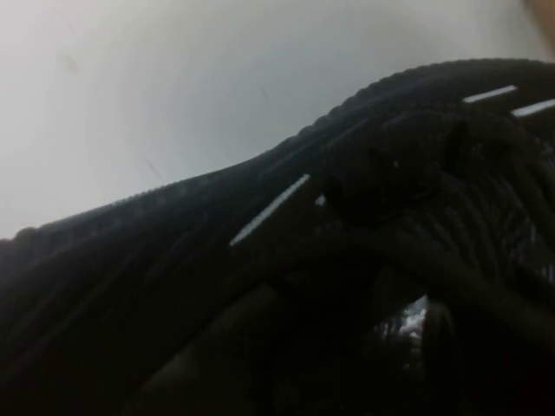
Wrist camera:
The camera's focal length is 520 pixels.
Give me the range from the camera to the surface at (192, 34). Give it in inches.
12.2 in.

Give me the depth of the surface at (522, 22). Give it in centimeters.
28.6 cm.

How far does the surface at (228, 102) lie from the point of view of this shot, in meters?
0.306 m.

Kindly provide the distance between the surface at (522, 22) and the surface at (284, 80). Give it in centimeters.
13.2 cm.

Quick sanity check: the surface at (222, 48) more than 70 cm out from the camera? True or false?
False.

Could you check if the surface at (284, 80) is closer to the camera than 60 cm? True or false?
True.

